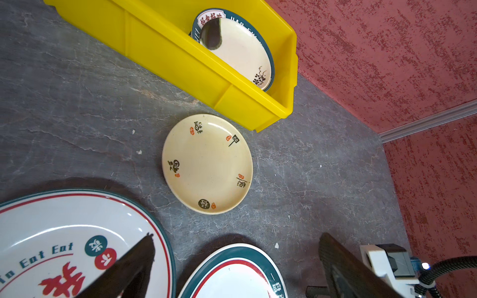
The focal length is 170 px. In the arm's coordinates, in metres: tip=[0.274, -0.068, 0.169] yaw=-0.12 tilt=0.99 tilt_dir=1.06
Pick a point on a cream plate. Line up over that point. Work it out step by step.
Cream plate: at (207, 166)
Going straight down, the gripper lands at: (172, 235)
Offset right in the picture ≈ 0.041 m
Offset up in the picture ≈ 0.095 m
Picture right, in the arm's axes = (cos(yaw), sin(yaw)) = (cos(-0.12), sin(-0.12)) = (0.993, -0.120)
Picture up, in the arm's axes = (-sin(yaw), cos(yaw)) = (0.120, 0.993)
Move = offset right × picture right + offset up × picture up = 0.041 × (0.993, -0.120) + 0.095 × (0.120, 0.993) = (0.052, 0.089) m
New position = tip + move = (0.274, -0.068) + (0.052, 0.089) = (0.326, 0.021) m
Length of the move = √(0.052² + 0.089²) = 0.103 m
Lined up to begin with (within 0.02 m)? 0.103 ≥ 0.02, so no
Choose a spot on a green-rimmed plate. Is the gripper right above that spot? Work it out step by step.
Green-rimmed plate: at (239, 271)
Going straight down, the gripper lands at: (172, 235)
Offset right in the picture ≈ 0.100 m
Offset up in the picture ≈ -0.046 m
Picture right, in the arm's axes = (cos(yaw), sin(yaw)) = (cos(-0.12), sin(-0.12)) = (0.993, -0.120)
Picture up, in the arm's axes = (-sin(yaw), cos(yaw)) = (0.120, 0.993)
Move = offset right × picture right + offset up × picture up = 0.100 × (0.993, -0.120) + (-0.046) × (0.120, 0.993) = (0.094, -0.058) m
New position = tip + move = (0.274, -0.068) + (0.094, -0.058) = (0.368, -0.126) m
Length of the move = √(0.094² + (-0.058)²) = 0.110 m
Lined up (within 0.02 m)? 0.110 ≥ 0.02, so no
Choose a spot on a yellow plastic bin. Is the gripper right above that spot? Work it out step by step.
Yellow plastic bin: at (144, 28)
Going straight down, the gripper lands at: (172, 235)
Offset right in the picture ≈ -0.082 m
Offset up in the picture ≈ 0.222 m
Picture right, in the arm's axes = (cos(yaw), sin(yaw)) = (cos(-0.12), sin(-0.12)) = (0.993, -0.120)
Picture up, in the arm's axes = (-sin(yaw), cos(yaw)) = (0.120, 0.993)
Move = offset right × picture right + offset up × picture up = -0.082 × (0.993, -0.120) + 0.222 × (0.120, 0.993) = (-0.055, 0.230) m
New position = tip + move = (0.274, -0.068) + (-0.055, 0.230) = (0.219, 0.162) m
Length of the move = √((-0.055)² + 0.230²) = 0.236 m
Lined up (within 0.02 m)? 0.236 ≥ 0.02, so no
